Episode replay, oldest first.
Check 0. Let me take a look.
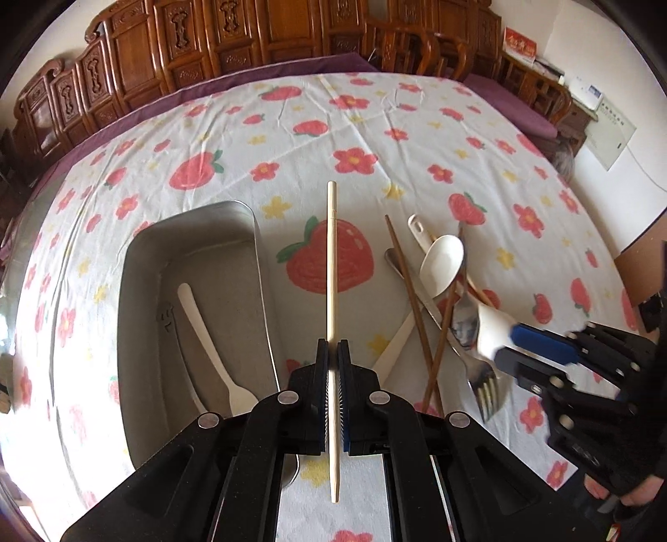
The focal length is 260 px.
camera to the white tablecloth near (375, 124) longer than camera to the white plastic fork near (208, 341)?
yes

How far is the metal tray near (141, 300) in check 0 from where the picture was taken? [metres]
~0.177 m

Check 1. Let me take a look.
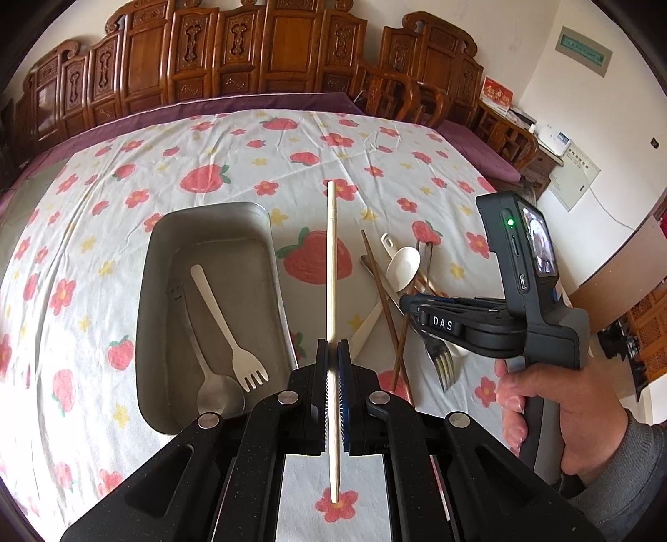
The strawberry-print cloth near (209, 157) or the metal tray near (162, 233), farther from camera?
the strawberry-print cloth

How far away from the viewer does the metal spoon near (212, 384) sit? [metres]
~0.191 m

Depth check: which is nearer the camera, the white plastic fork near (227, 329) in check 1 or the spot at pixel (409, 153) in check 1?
the white plastic fork near (227, 329) in check 1

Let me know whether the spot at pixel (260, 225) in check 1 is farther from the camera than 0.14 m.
yes

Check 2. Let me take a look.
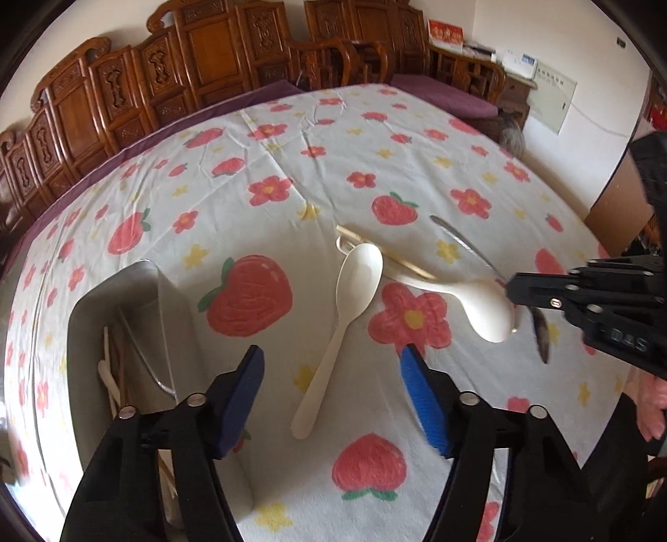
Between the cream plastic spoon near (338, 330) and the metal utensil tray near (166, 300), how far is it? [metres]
~0.130 m

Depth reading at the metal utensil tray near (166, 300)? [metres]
~0.158 m

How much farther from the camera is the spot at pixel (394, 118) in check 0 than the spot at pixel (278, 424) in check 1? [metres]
0.273 m

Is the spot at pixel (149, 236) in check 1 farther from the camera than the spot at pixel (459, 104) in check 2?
no

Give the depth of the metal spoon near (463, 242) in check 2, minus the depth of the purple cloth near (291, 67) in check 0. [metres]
-0.481 m

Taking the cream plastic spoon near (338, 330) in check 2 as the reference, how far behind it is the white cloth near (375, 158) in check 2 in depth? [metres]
~0.122 m

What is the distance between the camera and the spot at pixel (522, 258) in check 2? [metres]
~0.224 m

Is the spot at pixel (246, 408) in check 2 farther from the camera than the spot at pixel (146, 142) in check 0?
no

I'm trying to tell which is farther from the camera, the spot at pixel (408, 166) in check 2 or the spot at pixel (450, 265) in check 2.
the spot at pixel (408, 166) in check 2

